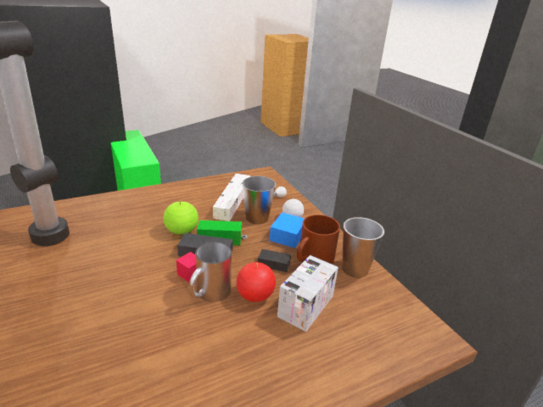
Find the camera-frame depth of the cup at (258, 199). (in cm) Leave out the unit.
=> 101.4
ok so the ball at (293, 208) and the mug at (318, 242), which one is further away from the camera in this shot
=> ball
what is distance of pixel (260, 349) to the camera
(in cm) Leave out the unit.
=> 71.7
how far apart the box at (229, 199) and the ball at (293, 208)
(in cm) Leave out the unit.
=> 17.5
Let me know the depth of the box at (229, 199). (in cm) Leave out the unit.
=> 108.8
